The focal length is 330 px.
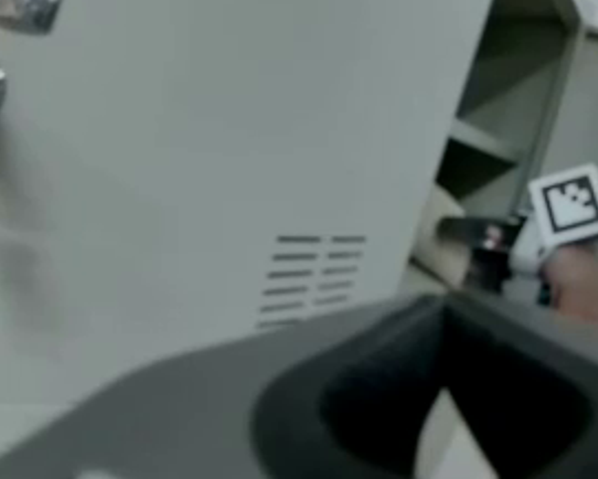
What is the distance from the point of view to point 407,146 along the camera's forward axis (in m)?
0.207

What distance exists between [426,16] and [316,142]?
0.108 meters

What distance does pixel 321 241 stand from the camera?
20.7 cm

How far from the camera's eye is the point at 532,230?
0.255 meters

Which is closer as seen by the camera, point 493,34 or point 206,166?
point 206,166

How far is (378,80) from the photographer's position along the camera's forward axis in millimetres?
173

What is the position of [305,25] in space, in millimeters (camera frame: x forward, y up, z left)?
(140, 98, 3)

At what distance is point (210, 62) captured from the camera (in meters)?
0.133

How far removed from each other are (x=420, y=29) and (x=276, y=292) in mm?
182

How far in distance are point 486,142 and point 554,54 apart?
8.81 inches

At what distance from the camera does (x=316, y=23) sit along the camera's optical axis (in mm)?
142

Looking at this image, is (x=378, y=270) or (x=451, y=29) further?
(x=378, y=270)

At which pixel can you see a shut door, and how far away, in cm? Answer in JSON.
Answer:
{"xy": [217, 9], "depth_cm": 12.3}

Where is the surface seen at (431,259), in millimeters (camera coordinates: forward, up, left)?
(402, -31, -159)

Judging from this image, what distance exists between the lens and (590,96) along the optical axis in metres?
0.296

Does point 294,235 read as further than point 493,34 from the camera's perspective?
No

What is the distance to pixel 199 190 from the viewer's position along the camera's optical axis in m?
0.159

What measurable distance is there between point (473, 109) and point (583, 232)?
1.161 ft
